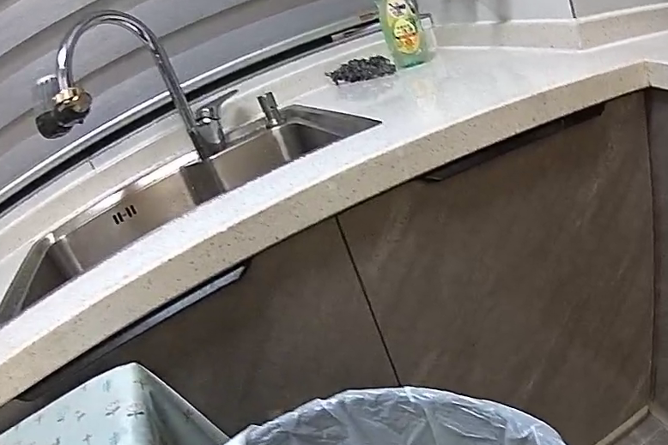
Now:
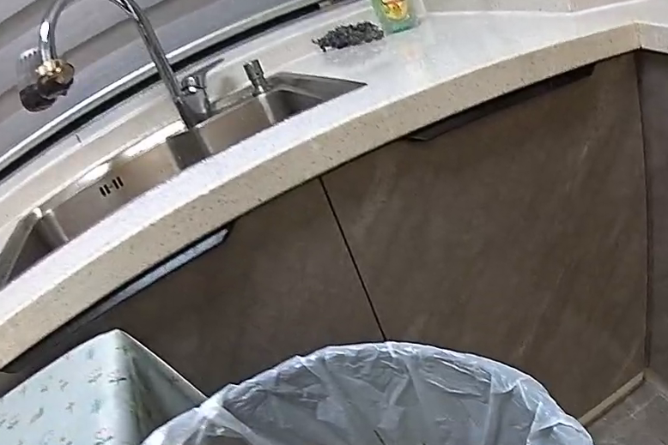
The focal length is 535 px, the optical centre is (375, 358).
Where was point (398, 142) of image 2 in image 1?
[413, 182]
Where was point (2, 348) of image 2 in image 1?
[18, 376]
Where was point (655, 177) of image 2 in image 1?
[662, 213]
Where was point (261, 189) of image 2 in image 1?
[278, 228]
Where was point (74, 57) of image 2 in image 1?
[88, 84]
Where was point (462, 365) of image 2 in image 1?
[479, 411]
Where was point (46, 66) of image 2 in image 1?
[64, 94]
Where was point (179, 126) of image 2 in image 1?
[193, 157]
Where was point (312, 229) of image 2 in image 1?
[328, 267]
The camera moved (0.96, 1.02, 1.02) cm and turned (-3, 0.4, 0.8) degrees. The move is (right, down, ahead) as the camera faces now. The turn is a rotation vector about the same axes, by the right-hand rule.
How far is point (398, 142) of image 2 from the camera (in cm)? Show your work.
Same point in image 1: (413, 182)
Lens distortion: too large to triangulate
Estimated depth ≈ 55.1 cm
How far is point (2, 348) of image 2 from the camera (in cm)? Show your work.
Same point in image 1: (18, 376)
Lens distortion: too large to triangulate
Estimated depth ≈ 45.6 cm
